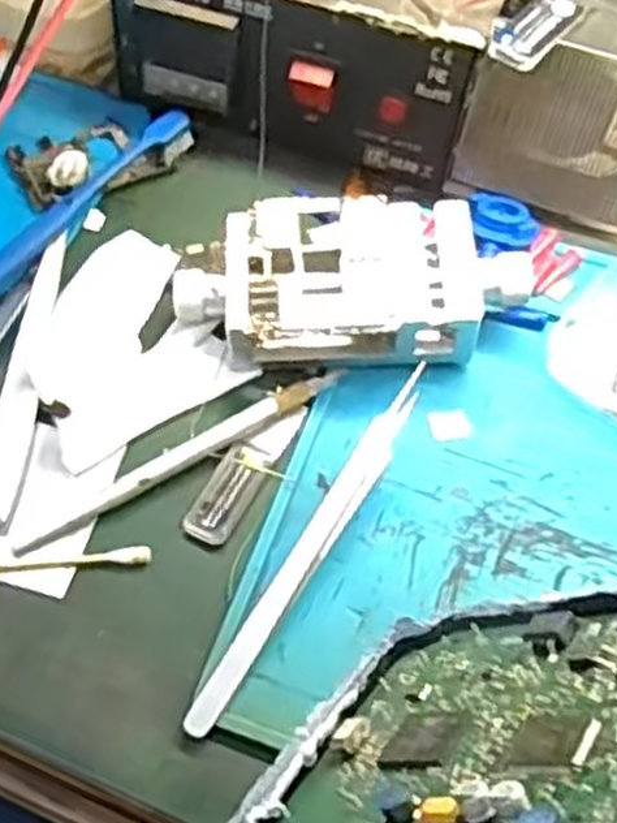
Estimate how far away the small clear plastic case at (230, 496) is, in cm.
38.2
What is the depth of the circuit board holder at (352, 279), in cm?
41.1
